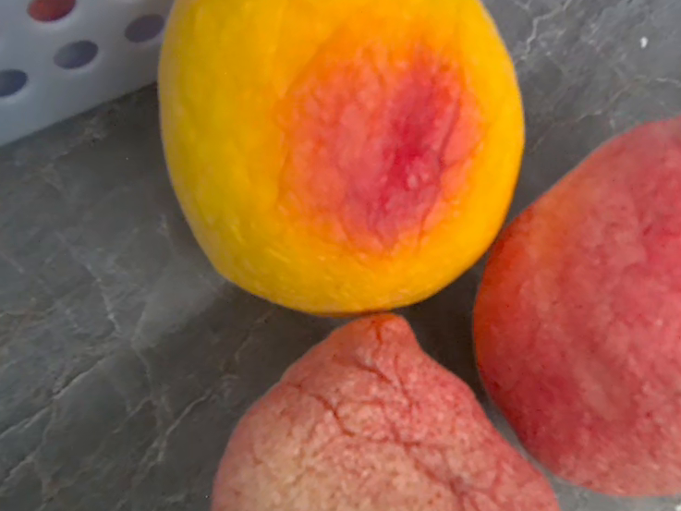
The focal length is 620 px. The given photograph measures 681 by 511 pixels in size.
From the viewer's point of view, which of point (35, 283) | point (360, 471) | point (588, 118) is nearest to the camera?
point (360, 471)

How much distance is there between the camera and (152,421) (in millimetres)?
142

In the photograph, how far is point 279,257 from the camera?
0.345 feet

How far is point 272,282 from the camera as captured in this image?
0.112 m

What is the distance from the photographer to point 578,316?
0.101 metres

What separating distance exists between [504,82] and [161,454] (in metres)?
0.103

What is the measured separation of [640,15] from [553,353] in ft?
0.420

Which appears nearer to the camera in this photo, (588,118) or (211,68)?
(211,68)

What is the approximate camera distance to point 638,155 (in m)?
0.105

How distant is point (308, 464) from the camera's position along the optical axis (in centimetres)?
9.3

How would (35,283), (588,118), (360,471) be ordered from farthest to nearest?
1. (588,118)
2. (35,283)
3. (360,471)

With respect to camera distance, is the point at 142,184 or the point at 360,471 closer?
the point at 360,471

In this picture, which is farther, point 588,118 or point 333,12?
point 588,118

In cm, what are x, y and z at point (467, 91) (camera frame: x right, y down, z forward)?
(2.1, -2.4, 10.1)

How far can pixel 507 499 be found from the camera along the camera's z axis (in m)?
0.095

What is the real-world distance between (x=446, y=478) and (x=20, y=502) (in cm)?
9.6

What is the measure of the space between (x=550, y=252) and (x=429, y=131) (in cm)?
3.0

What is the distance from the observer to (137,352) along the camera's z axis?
5.76 inches

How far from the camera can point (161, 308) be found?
15.0 cm

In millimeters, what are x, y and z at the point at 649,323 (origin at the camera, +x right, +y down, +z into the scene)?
(49, 10, 92)

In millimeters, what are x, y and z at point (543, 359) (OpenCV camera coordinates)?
(37, 18, 108)

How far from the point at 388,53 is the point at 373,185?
0.019m

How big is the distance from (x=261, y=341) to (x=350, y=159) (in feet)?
0.210
